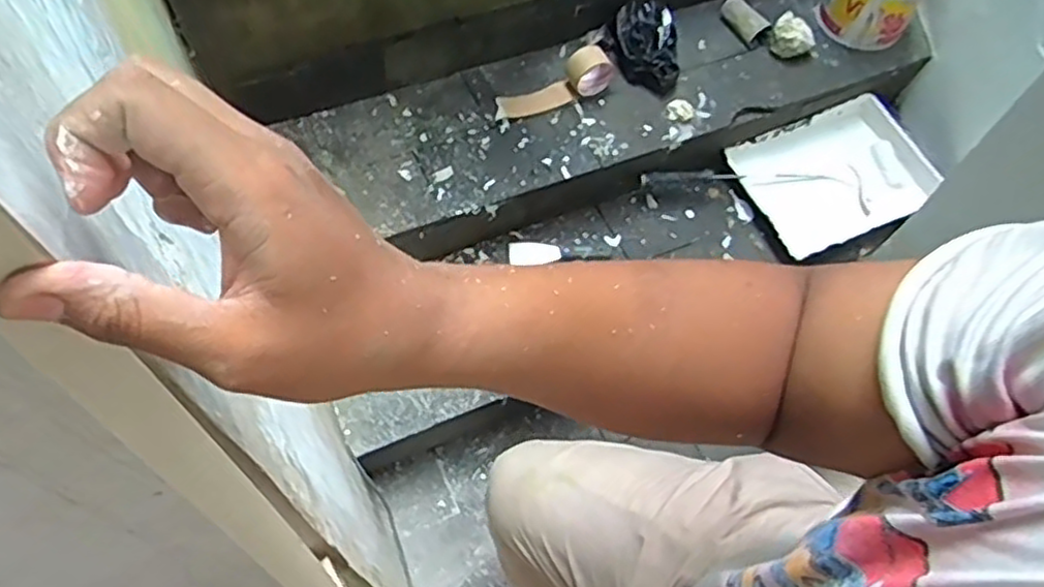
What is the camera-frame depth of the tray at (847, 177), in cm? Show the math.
Opposite edges: (757, 207), (915, 143)
Real span parallel to the image plane: about 35.3 cm
Span in pixels = sqrt((915 - 757)^2 + (207 - 143)^2) = 170 px
Focal length: about 730 px
Distance = focal length * real span / span in pixels = 730 * 35.3 / 170 = 151.6 cm
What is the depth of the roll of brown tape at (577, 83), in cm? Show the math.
Opposite edges: (496, 120), (607, 55)
Real span parallel to the image plane: about 24.5 cm
Span in pixels = sqrt((607 - 496)^2 + (120 - 55)^2) = 129 px
Distance = focal length * real span / span in pixels = 730 * 24.5 / 129 = 138.6 cm
